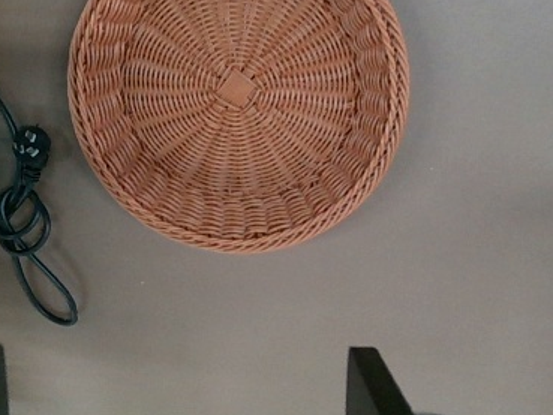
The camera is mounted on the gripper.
State the gripper-frame displacement from the fingertips to the basket at (239, 86). Use cm. Use a full sentence.
=> The move that takes the tool tip to the basket at (239, 86), in its own frame, is 3 cm to the right, 7 cm up and 38 cm forward.
